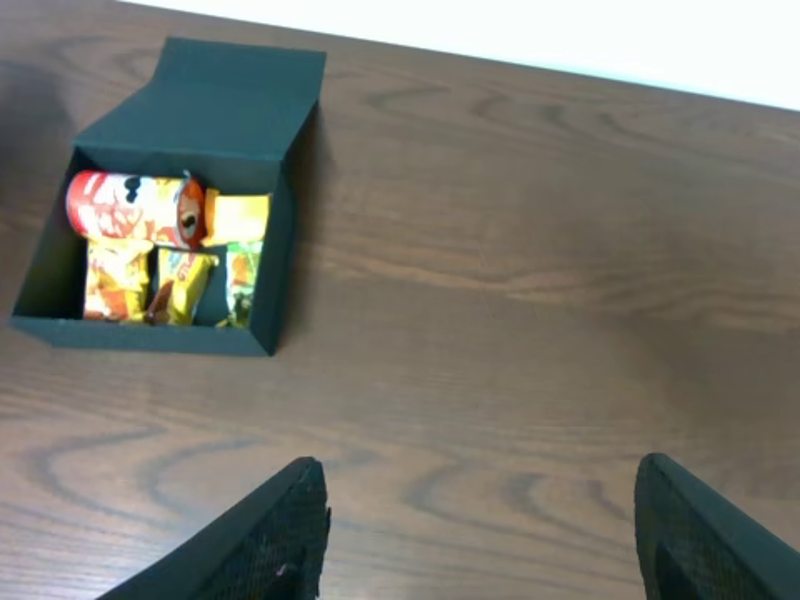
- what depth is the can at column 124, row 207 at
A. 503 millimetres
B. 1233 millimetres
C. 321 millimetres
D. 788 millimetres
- A. 503 millimetres
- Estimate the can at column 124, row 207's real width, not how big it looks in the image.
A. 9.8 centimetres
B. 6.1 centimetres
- B. 6.1 centimetres
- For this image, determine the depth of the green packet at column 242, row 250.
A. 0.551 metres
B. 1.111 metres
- A. 0.551 metres
